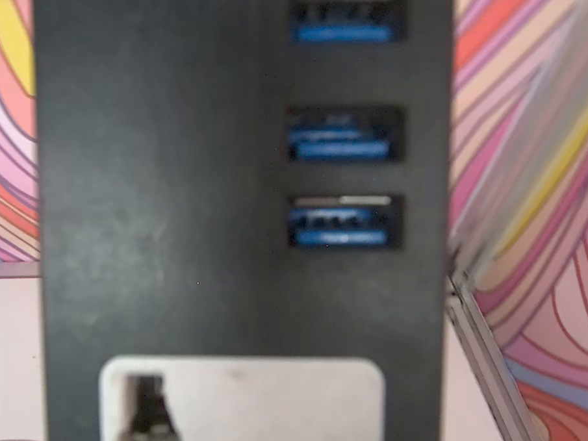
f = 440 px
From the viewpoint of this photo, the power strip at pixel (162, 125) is 5.6 cm away.
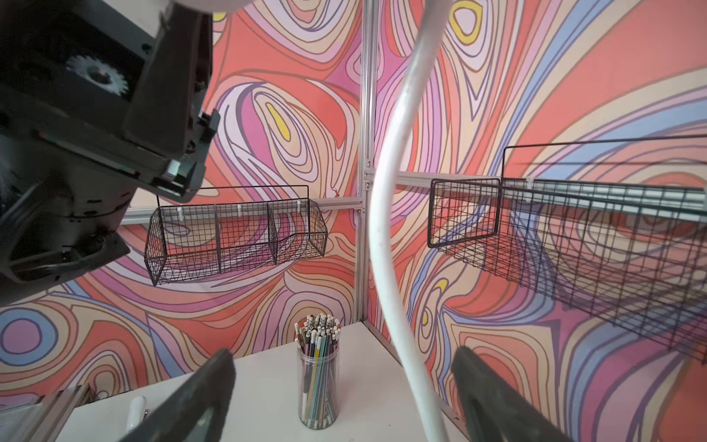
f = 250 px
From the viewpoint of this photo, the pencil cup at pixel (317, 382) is 46.4 cm away.
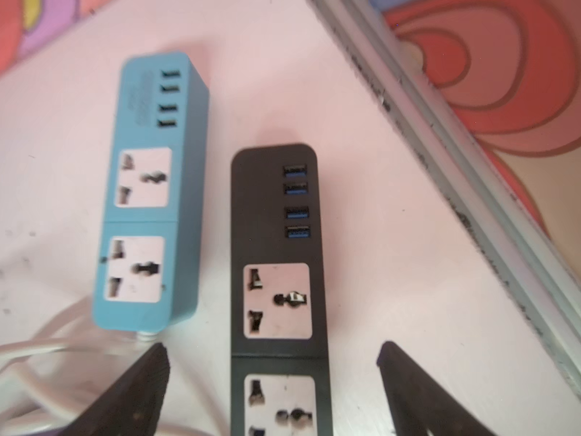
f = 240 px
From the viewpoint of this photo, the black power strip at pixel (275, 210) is 13.5 cm away.
